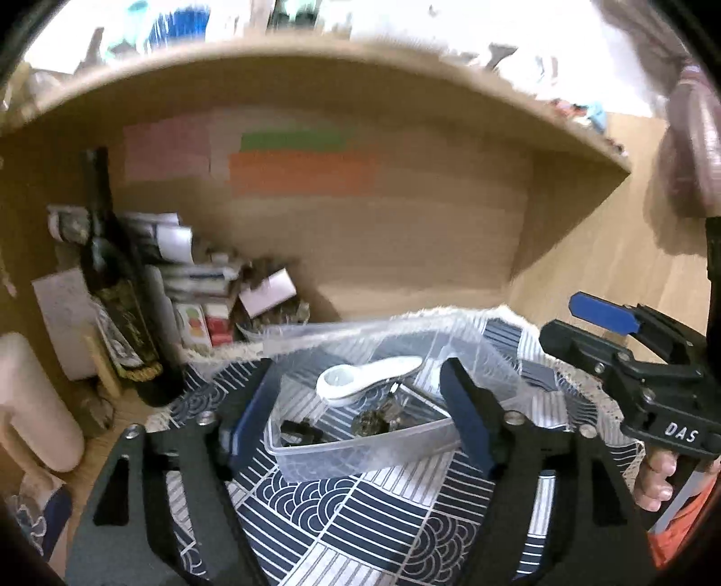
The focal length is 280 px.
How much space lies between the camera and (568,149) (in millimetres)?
275

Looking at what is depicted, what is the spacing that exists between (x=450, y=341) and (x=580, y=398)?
240mm

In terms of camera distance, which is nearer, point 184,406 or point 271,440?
point 271,440

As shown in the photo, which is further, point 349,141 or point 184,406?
point 349,141

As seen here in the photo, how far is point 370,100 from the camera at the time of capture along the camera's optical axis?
0.265 m

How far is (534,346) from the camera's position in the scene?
0.413m

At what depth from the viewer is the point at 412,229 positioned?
43.4 cm

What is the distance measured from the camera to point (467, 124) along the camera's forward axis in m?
0.317

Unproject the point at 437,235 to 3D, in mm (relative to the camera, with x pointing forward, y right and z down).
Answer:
(449, 131, -95)

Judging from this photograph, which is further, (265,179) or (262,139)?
(265,179)

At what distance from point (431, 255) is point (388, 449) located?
342mm

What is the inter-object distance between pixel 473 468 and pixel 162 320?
1.250 ft

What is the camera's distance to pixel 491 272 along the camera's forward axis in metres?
0.513

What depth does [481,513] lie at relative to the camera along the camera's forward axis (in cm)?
17.8

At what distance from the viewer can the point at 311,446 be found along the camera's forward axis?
176mm

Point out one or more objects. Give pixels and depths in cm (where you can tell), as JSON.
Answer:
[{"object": "pale cylinder", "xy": [32, 401]}, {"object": "clear plastic box", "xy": [316, 460]}, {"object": "blue-and-white patterned cloth", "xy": [361, 510], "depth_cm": 18.8}, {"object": "dark bottle", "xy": [122, 307], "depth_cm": 18.7}]

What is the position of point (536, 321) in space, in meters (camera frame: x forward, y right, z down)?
(0.452, 0.337, 0.058)

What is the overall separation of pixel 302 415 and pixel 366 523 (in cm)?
13.8
